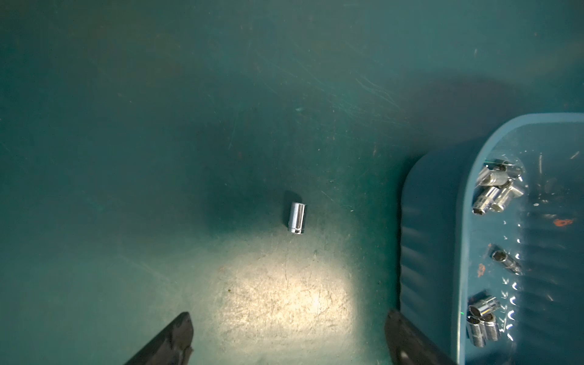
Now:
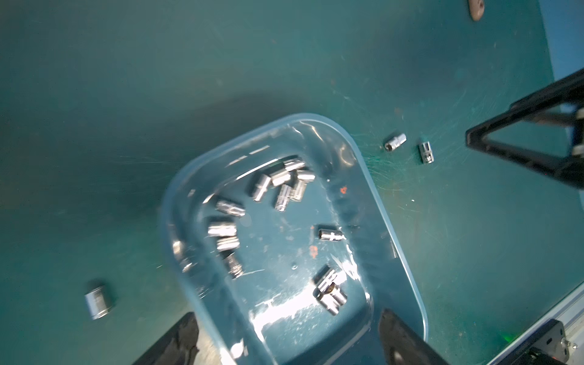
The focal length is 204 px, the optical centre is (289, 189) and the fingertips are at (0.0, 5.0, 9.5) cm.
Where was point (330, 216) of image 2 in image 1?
[510, 242]
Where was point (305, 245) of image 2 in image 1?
[476, 260]
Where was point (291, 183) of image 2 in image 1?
[501, 189]
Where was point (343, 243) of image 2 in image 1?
[512, 277]
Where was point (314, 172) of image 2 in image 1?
[524, 189]
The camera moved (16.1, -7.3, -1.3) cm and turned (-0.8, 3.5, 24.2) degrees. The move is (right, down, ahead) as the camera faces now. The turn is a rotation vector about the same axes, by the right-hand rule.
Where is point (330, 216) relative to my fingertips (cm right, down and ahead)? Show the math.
In image 1: (510, 242)
Lens distortion: small
Without the rotation = (510, 242) rotated by (0.8, -3.5, -24.2) degrees = (486, 149)
Shift in x = 486 − 330 = 156 px
Pixels from centre = 486 − 289 = 197 px
Depth = (focal length × move right − pixels from centre × move ahead) / shift = (204 × 16.1 − 197 × (-1.3)) / 156 = (3284.4 − (-256.1)) / 156 = 3540.5 / 156 = 22.7 cm
Right of the camera ≈ 4.5 cm
Down from the camera ≈ 2.8 cm
Offset = (right, down, depth) − fingertips = (4.5, 2.8, 22.7) − (0.0, 5.0, 9.5) = (4.5, -2.2, 13.2) cm
Between the fingers? no
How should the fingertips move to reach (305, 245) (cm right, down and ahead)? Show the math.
In image 1: (476, 260)
Lens distortion: small
Without the rotation = (476, 260) rotated by (0.8, -3.5, -24.2) degrees = (465, 178)
Shift in x = 465 − 305 = 160 px
Pixels from centre = 465 − 289 = 176 px
Depth = (focal length × move right − pixels from centre × move ahead) / shift = (204 × 16.1 − 176 × (-1.3)) / 160 = (3284.4 − (-228.8)) / 160 = 3513.2 / 160 = 22.0 cm
Right of the camera ≈ 1.7 cm
Down from the camera ≈ 5.7 cm
Offset = (right, down, depth) − fingertips = (1.7, 5.7, 22.0) − (0.0, 5.0, 9.5) = (1.7, 0.7, 12.5) cm
Between the fingers? no
